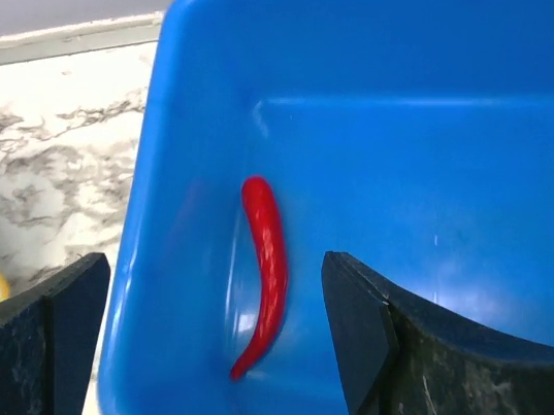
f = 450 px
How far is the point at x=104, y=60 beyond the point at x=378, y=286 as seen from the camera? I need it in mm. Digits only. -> 339
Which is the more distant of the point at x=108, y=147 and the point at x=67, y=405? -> point at x=108, y=147
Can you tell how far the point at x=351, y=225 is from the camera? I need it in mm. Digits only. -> 367
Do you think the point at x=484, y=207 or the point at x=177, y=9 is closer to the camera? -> point at x=177, y=9
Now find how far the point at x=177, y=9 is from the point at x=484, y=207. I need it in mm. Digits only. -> 269
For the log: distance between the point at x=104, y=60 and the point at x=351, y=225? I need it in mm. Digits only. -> 303
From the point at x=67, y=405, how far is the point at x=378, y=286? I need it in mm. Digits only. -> 81
